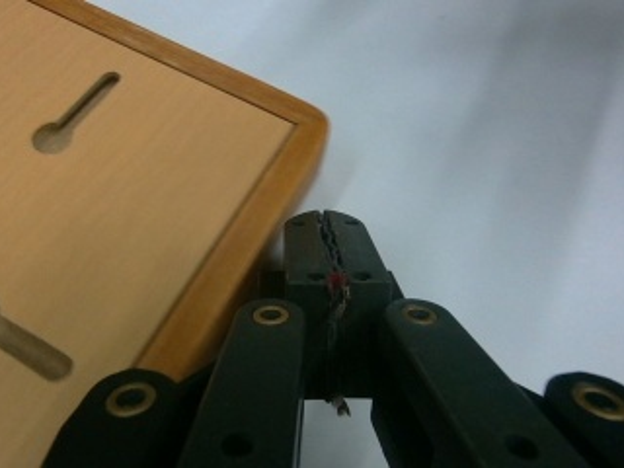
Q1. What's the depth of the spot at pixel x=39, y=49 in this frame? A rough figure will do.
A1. about 0.11m

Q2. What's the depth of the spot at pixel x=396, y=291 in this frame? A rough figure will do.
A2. about 0.08m

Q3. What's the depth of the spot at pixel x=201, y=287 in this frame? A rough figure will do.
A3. about 0.09m

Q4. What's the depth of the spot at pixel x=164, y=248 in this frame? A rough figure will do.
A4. about 0.09m

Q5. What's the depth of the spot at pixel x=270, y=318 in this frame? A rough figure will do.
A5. about 0.07m

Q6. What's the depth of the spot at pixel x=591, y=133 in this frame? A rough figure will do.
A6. about 0.15m

